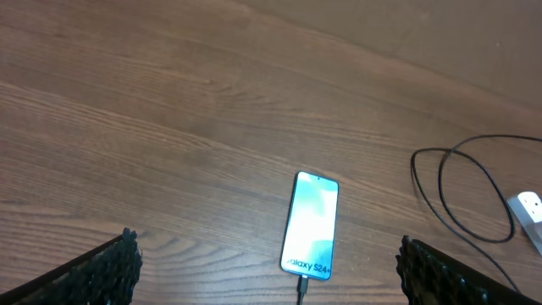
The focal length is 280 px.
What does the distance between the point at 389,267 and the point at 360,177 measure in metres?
0.152

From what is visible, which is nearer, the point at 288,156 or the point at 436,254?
the point at 436,254

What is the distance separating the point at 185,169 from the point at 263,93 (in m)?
0.213

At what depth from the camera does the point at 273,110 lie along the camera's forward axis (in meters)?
0.516

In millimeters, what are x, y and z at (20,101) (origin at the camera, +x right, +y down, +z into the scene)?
(-372, -77, 404)

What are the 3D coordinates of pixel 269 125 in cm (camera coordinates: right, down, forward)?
(-0.4, -4.9, 49.7)

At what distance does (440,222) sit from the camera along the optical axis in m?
0.493

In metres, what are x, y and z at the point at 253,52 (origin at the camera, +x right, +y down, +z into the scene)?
(-0.038, -0.211, 0.575)

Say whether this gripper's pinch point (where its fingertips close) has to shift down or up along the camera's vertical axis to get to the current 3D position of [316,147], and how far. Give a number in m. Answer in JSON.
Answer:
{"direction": "up", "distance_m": 0.043}

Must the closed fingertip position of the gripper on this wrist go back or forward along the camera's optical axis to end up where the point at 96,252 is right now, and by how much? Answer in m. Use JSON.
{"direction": "back", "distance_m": 0.021}

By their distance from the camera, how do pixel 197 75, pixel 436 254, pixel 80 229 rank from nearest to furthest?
pixel 436 254 < pixel 80 229 < pixel 197 75

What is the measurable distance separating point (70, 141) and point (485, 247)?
27.97 inches

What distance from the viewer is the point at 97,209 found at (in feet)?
1.188

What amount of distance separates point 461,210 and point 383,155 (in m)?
0.178

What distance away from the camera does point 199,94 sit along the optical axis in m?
0.490

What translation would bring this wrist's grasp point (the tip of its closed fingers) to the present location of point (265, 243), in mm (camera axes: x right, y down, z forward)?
(-8, 97, 302)

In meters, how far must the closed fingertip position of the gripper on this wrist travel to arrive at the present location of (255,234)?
0.317

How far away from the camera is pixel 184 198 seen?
39.8 cm

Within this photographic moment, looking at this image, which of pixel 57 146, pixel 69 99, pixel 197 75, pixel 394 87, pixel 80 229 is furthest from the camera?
pixel 394 87

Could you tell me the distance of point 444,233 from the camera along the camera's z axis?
0.484 metres

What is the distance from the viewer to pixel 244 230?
15.71 inches

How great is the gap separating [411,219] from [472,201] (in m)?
0.162

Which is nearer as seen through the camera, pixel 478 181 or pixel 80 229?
pixel 80 229

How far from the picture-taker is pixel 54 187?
36.1 cm

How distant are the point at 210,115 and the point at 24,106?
26.8cm

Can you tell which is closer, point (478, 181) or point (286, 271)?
point (286, 271)

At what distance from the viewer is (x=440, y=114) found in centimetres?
63.6
